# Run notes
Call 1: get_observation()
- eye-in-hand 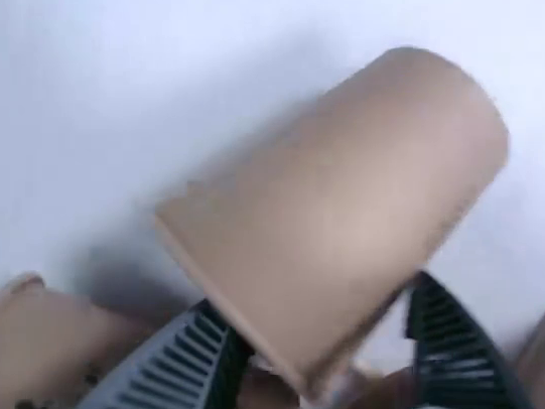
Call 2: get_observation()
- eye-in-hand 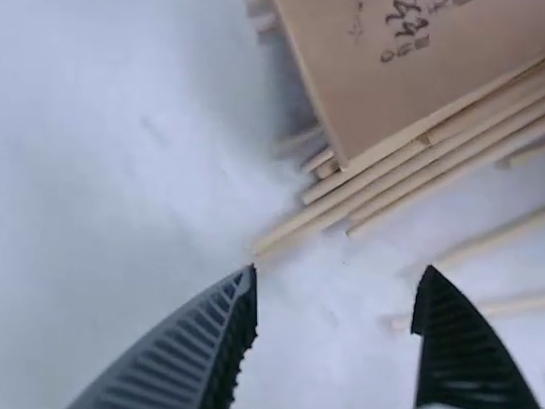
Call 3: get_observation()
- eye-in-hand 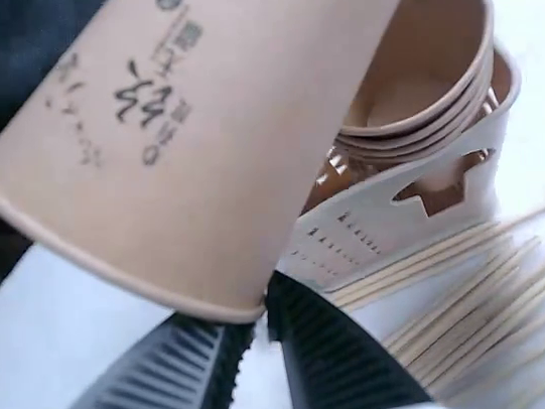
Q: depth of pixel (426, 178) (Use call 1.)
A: 10.8 centimeters
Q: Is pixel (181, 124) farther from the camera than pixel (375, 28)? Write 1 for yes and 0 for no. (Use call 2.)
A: 1
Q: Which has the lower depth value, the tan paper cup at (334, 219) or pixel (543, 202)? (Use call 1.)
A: the tan paper cup at (334, 219)
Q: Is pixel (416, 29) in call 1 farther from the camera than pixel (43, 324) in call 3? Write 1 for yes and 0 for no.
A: 0
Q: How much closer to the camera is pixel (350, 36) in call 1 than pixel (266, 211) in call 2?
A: 3.0 centimeters
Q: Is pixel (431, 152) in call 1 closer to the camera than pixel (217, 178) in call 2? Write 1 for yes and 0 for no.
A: 1
